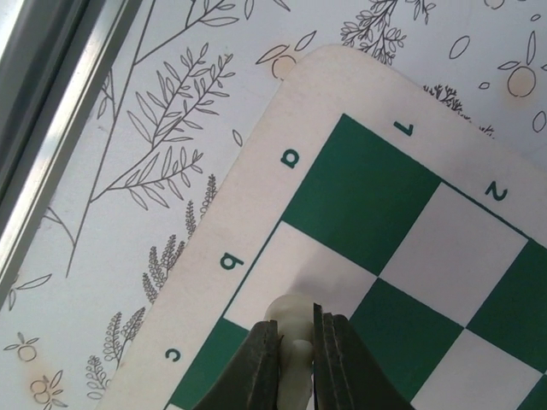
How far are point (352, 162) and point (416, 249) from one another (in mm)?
35

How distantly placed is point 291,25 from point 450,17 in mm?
46

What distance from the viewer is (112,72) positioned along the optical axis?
10.7 centimetres

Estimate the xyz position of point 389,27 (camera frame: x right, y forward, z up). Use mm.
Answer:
(33, 104, 51)

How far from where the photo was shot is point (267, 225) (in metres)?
0.114

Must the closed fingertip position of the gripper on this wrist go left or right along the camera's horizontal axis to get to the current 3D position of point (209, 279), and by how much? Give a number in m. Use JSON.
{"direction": "left", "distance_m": 0.027}

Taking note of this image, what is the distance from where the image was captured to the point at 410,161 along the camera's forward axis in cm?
11.0

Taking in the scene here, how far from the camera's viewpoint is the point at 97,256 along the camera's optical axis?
0.384ft

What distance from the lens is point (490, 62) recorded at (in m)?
0.105

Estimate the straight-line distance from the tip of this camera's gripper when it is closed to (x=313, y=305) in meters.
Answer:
0.010

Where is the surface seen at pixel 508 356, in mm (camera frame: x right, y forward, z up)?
(83, 123, -53)

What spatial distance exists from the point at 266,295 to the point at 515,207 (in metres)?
0.085

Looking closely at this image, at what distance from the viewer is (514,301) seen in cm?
11.9

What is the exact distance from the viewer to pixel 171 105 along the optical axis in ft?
0.355

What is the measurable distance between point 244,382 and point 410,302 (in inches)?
3.01

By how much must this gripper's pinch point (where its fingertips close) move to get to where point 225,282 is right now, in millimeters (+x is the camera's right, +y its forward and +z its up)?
(-23, 22, 10)

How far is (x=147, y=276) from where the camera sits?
118mm

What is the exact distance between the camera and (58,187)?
11.3cm

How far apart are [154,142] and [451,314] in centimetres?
11.1

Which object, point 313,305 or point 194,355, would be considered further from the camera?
point 194,355

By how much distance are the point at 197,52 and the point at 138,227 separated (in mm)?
55

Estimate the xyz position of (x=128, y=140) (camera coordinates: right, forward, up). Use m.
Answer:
(-0.042, 0.110, 0.019)

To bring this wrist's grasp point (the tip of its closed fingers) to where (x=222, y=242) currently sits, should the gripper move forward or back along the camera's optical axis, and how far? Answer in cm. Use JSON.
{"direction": "forward", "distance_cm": 2.0}
